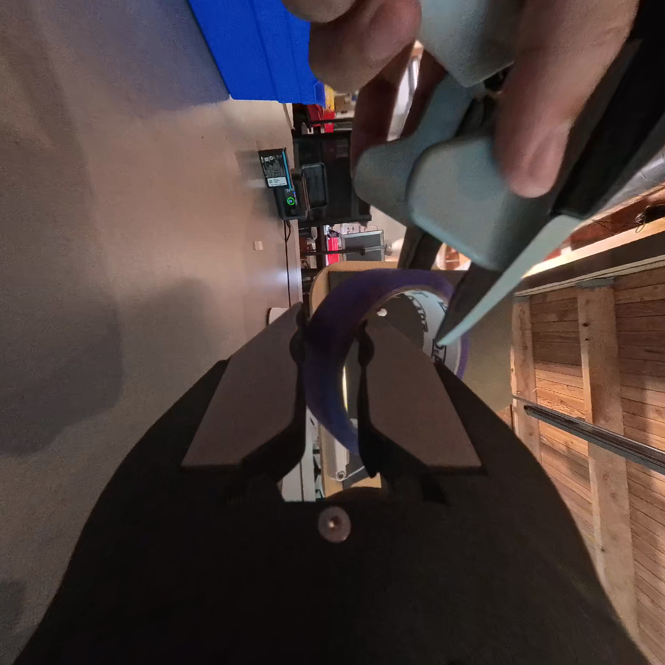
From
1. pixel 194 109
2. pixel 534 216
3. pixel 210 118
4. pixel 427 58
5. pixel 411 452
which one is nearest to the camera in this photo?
pixel 411 452

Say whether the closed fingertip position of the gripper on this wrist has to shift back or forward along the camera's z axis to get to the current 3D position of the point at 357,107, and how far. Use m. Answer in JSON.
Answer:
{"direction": "back", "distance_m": 0.019}

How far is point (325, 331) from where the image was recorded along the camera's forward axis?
12.0cm

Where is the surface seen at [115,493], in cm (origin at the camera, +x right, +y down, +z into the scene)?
(-4.5, 3.3, 5.8)

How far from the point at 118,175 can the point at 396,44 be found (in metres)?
0.139

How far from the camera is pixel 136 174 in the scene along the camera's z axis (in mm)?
152

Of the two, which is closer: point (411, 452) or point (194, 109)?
point (411, 452)

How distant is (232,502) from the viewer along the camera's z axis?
2.41 inches

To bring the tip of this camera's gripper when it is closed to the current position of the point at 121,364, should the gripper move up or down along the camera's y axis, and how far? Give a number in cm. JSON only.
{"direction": "down", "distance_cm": 3.0}

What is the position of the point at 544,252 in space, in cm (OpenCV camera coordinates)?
(7.3, -2.7, 9.5)

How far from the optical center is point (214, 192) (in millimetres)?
246

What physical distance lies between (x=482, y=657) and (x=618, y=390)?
3.834m

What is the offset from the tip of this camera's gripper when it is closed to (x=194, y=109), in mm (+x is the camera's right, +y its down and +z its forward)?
(-109, -161, 67)

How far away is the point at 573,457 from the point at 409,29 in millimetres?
4612

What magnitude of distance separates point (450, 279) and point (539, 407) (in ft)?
12.329

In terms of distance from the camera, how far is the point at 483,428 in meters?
0.072

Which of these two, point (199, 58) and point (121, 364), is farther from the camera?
point (199, 58)

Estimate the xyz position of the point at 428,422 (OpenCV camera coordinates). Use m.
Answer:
(0.025, 0.024, 0.073)

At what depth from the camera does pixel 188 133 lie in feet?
0.684

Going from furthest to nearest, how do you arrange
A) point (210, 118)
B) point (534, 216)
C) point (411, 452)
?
point (210, 118), point (534, 216), point (411, 452)

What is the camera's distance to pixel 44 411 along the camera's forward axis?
0.326ft

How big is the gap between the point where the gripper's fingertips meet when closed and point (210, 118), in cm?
22.5

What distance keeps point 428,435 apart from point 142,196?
0.613 ft

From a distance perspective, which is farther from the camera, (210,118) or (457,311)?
(210,118)

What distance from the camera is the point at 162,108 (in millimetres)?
179

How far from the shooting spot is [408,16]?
77 mm

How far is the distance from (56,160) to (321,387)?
0.138 meters
